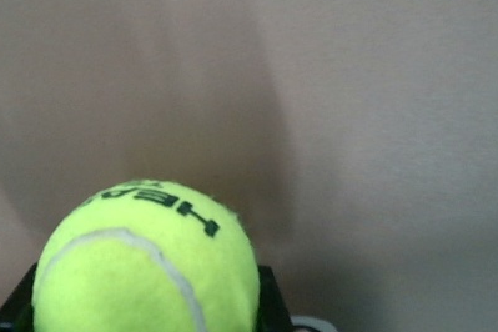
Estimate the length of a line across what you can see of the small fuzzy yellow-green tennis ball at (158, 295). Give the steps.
True size ≈ 5.9 cm
Edge pixels: (33, 295), (257, 295)
Size in the image = 257 - 33 = 224 px
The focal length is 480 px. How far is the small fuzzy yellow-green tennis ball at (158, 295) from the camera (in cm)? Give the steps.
Depth = focal length × true size / size in the image = 480 × 5.9 / 224 = 12.6 cm
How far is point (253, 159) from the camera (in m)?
0.152
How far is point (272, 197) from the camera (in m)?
0.154
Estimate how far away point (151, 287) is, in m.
0.115
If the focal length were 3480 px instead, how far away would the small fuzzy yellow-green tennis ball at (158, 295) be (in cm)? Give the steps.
Depth = focal length × true size / size in the image = 3480 × 5.9 / 224 = 91.7 cm
